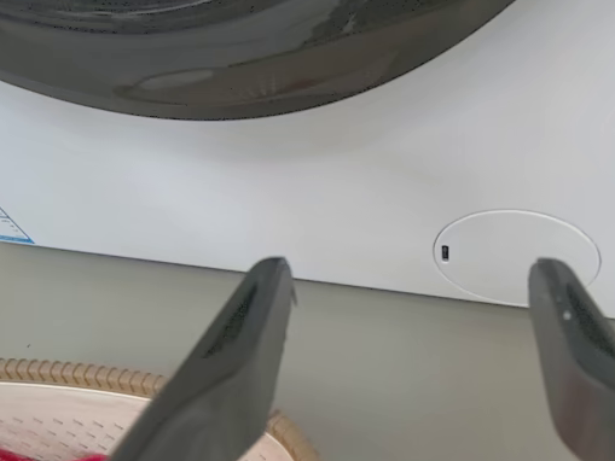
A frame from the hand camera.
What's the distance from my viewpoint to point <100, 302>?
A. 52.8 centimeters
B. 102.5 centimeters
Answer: A. 52.8 centimeters
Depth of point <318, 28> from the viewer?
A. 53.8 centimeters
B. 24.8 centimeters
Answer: B. 24.8 centimeters
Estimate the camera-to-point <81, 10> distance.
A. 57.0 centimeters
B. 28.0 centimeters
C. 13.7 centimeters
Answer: B. 28.0 centimeters
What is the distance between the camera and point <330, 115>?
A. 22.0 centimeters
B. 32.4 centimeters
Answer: B. 32.4 centimeters
